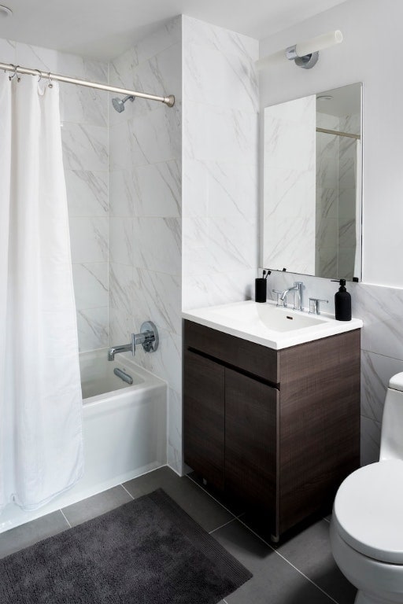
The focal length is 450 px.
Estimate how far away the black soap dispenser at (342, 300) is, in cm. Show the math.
Edges: (342, 279), (343, 321)
Physical span ≈ 19.7 cm
Apparent span = sqrt((343 - 342)^2 + (321 - 279)^2) = 42 px
Distance = focal length * physical span / apparent span = 450 * 19.7 / 42 = 211.1 cm
